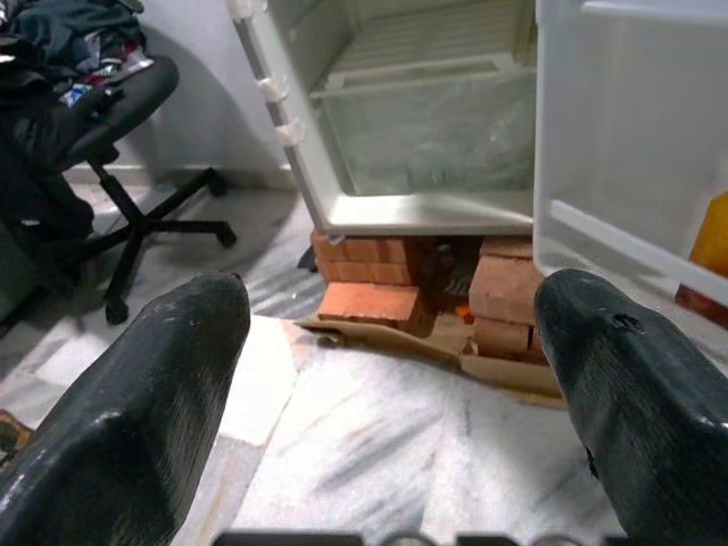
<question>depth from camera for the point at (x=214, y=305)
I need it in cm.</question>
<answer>8.3 cm</answer>
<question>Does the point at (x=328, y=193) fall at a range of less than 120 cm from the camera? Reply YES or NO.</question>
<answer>YES</answer>
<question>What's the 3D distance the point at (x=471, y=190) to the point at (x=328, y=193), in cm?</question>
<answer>27.4 cm</answer>
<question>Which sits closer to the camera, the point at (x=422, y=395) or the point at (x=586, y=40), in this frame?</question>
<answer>The point at (x=586, y=40)</answer>
